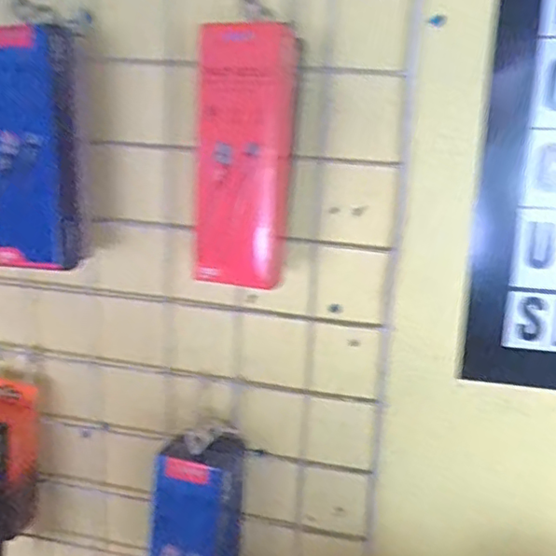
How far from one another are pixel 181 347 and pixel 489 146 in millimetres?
267

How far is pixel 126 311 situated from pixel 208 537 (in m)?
0.18

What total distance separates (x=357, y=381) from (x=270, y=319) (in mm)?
79

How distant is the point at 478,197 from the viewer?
0.39 metres

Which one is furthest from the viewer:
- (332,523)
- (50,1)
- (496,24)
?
(332,523)

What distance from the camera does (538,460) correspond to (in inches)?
16.68

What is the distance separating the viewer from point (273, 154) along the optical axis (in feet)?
1.17

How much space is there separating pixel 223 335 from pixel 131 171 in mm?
142

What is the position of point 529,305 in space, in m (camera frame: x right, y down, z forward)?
(0.168, 0.018, 0.397)

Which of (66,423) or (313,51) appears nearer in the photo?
(313,51)

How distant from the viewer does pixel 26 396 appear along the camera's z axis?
0.48 meters

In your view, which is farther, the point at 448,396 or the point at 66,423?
the point at 66,423

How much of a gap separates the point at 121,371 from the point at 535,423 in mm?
311

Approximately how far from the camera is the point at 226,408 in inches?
18.37

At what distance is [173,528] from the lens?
0.42 meters

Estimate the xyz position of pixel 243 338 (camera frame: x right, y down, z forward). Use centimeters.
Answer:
(-2.6, 4.6, 45.0)

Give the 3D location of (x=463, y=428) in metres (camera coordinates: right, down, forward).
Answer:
(0.133, 0.108, 0.427)

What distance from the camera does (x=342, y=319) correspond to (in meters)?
0.43

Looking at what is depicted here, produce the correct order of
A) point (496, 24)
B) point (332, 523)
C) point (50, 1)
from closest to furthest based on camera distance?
point (496, 24)
point (50, 1)
point (332, 523)

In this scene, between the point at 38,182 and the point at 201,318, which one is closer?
the point at 38,182

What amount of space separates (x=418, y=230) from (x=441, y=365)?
9.7 cm

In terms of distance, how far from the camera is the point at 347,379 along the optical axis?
1.429ft

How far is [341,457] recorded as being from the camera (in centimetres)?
45.1
